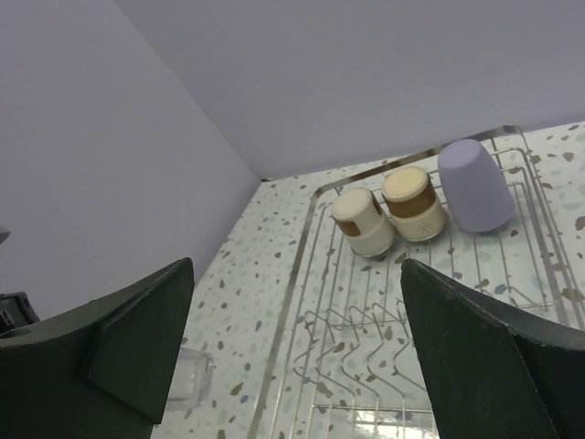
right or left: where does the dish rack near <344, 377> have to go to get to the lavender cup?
right
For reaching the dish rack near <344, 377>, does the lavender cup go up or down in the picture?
down
